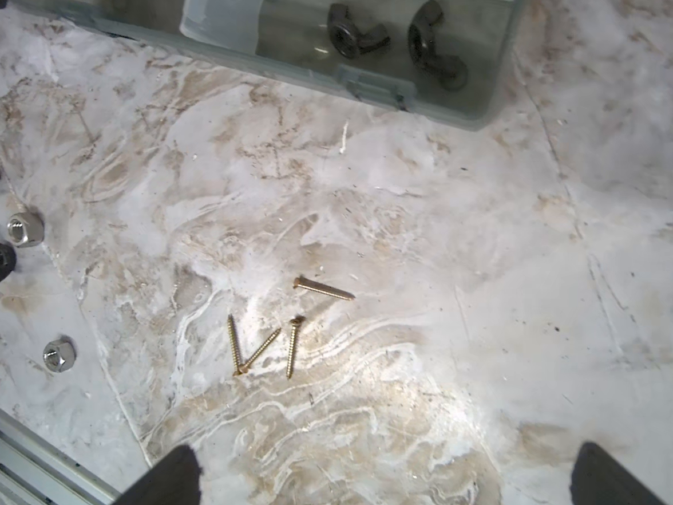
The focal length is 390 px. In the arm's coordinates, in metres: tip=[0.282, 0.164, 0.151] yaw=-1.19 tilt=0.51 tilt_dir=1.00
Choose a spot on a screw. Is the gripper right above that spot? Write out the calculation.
Screw: pixel (301, 282)
Where the gripper would land: (456, 324)
Error right in the image ≈ -0.098 m
Error up in the image ≈ 0.020 m
Image right, in the arm's axes = (cos(yaw), sin(yaw)) = (cos(-1.19), sin(-1.19)) = (0.372, -0.928)
Image up, in the arm's axes = (-sin(yaw), cos(yaw)) = (0.928, 0.372)
Move = error right · image right + error up · image up = -0.098 · (0.372, -0.928) + 0.020 · (0.928, 0.372) = (-0.018, 0.098) m
Goal = tip + move = (0.282, 0.164) + (-0.018, 0.098) = (0.264, 0.262) m
Length of the move = √((-0.018)² + 0.098²) = 0.100 m
Lined up (within 0.02 m)? 0.100 ≥ 0.02, so no
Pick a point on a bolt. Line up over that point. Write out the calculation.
Bolt: pixel (232, 335)
Where the gripper would land: (456, 324)
Error right in the image ≈ -0.152 m
Error up in the image ≈ -0.017 m
Image right, in the arm's axes = (cos(yaw), sin(yaw)) = (cos(-1.19), sin(-1.19)) = (0.372, -0.928)
Image up, in the arm's axes = (-sin(yaw), cos(yaw)) = (0.928, 0.372)
Move = error right · image right + error up · image up = -0.152 · (0.372, -0.928) + (-0.017) · (0.928, 0.372) = (-0.072, 0.135) m
Goal = tip + move = (0.282, 0.164) + (-0.072, 0.135) = (0.210, 0.299) m
Length of the move = √((-0.072)² + 0.135²) = 0.153 m
Already lined up (within 0.02 m)? 0.153 ≥ 0.02, so no
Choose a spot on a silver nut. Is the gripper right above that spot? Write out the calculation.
Silver nut: pixel (26, 225)
Where the gripper would land: (456, 324)
Error right in the image ≈ -0.332 m
Error up in the image ≈ 0.054 m
Image right, in the arm's axes = (cos(yaw), sin(yaw)) = (cos(-1.19), sin(-1.19)) = (0.372, -0.928)
Image up, in the arm's axes = (-sin(yaw), cos(yaw)) = (0.928, 0.372)
Move = error right · image right + error up · image up = -0.332 · (0.372, -0.928) + 0.054 · (0.928, 0.372) = (-0.073, 0.328) m
Goal = tip + move = (0.282, 0.164) + (-0.073, 0.328) = (0.209, 0.492) m
Length of the move = √((-0.073)² + 0.328²) = 0.336 m
Lined up (within 0.02 m)? 0.336 ≥ 0.02, so no
